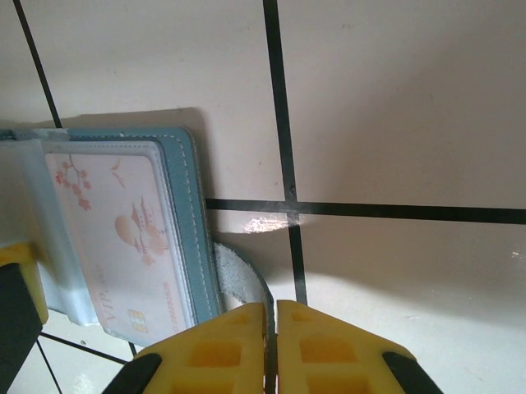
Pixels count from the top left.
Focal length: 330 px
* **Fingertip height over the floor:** 2.1 cm
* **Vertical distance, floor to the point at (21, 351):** 3.9 cm
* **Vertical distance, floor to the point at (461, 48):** 0.0 cm
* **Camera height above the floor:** 8.8 cm
